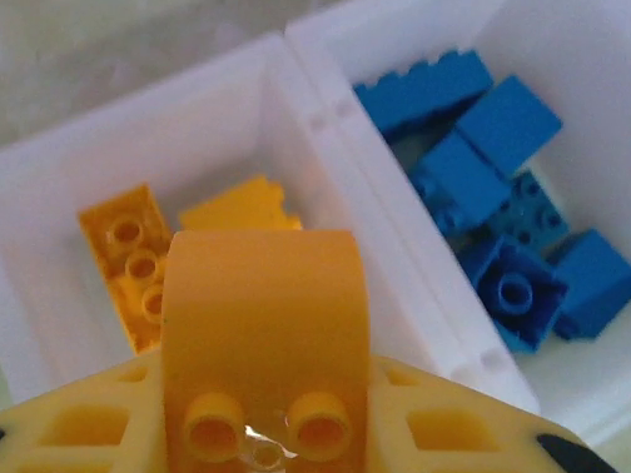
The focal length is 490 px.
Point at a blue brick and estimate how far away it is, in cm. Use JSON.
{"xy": [520, 289], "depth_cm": 18.5}
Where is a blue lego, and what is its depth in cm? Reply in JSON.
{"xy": [508, 124], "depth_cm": 21.0}
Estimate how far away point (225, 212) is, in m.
0.20
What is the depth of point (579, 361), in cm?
19.6
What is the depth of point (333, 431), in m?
0.06
